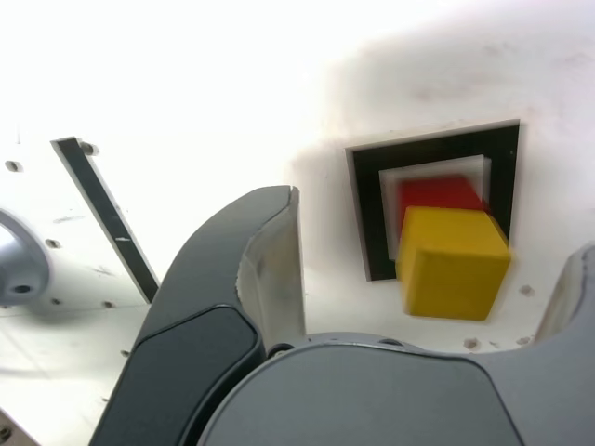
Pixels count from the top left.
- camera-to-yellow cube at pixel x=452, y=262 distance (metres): 0.160
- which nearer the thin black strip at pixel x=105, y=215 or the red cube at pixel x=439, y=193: red cube
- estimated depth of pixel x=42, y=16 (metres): 0.199
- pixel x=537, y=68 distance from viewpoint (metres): 0.185
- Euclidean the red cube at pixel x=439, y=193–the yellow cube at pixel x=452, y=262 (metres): 0.058
